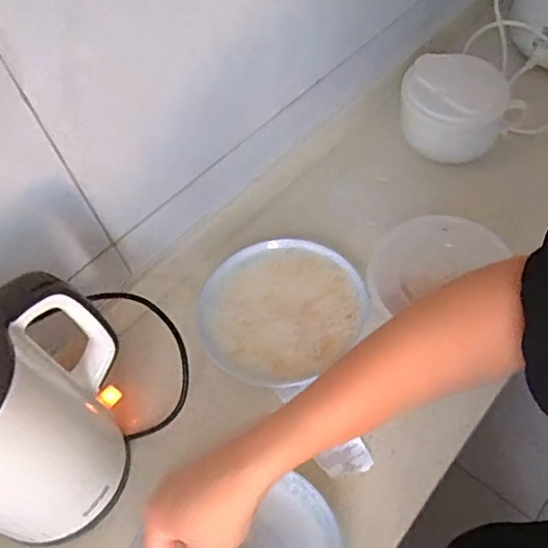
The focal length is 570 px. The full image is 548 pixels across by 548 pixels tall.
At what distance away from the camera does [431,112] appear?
2.405 ft

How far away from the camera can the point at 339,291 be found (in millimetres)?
672

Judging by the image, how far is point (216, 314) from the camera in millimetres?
677

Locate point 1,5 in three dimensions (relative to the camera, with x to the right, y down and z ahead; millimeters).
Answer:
(-188, -190, 449)

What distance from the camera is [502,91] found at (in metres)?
0.75

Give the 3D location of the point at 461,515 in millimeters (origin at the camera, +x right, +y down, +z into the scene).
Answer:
(435, 555, 1216)

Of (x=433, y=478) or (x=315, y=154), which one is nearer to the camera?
(x=433, y=478)

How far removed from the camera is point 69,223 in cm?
59.1

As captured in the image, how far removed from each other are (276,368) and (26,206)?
0.953 feet

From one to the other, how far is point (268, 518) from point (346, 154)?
52.1cm

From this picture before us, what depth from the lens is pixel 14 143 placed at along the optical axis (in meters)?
0.50

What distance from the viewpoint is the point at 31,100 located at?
495 millimetres

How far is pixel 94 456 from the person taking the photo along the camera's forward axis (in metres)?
0.56

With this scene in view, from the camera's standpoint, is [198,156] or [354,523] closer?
[354,523]

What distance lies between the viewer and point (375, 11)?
86.4 centimetres

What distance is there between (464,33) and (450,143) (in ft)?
0.93

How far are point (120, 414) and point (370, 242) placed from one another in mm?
384

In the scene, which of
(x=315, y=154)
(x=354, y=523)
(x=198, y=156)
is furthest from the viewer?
(x=315, y=154)

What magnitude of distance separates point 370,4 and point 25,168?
22.43 inches

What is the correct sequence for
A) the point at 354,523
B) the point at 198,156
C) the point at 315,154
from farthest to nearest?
the point at 315,154, the point at 198,156, the point at 354,523

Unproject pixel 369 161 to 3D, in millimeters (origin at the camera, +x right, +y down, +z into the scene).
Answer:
(150, -165, 841)

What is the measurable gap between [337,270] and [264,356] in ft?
0.45
